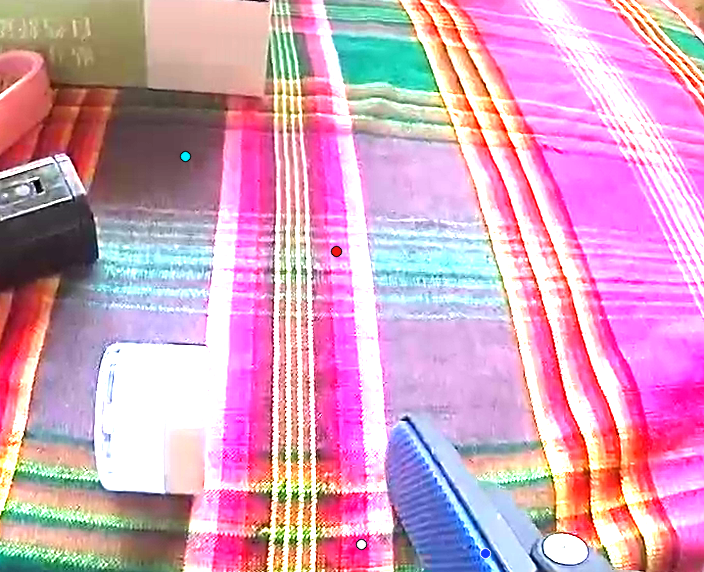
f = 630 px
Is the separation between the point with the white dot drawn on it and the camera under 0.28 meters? Yes
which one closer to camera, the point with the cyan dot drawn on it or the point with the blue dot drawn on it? point with the blue dot drawn on it
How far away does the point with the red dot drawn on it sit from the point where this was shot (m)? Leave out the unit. 0.160
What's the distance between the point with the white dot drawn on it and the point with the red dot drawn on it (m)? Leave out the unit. 0.075
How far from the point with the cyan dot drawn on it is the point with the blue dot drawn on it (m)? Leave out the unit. 0.135
